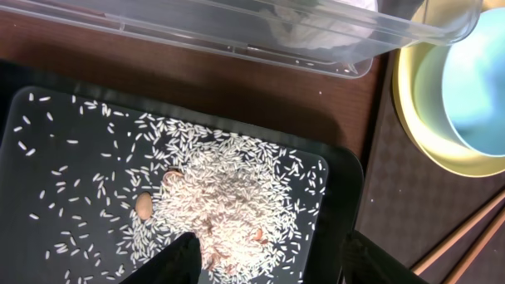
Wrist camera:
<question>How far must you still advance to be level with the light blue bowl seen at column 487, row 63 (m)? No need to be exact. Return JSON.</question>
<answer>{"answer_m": 0.20}</answer>
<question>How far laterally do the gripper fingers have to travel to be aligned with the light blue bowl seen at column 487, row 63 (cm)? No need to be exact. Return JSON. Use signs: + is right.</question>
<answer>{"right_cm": 21}</answer>
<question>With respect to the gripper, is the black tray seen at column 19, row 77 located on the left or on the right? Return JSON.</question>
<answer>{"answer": "left"}</answer>
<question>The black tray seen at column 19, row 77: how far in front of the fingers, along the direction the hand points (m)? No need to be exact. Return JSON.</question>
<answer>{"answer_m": 0.11}</answer>
